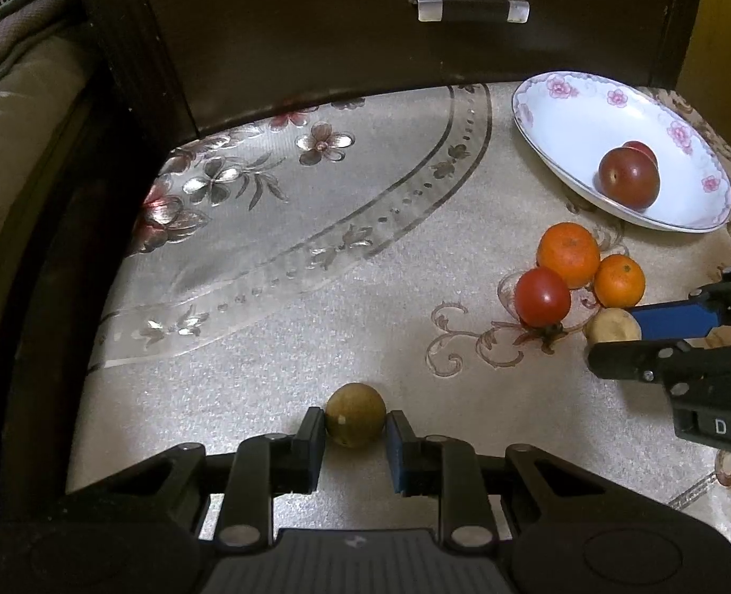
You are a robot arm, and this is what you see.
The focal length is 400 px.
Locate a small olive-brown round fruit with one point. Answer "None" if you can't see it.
(356, 414)
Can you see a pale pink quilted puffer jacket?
Nope
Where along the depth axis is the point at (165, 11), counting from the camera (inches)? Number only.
7.7
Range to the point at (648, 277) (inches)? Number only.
7.7
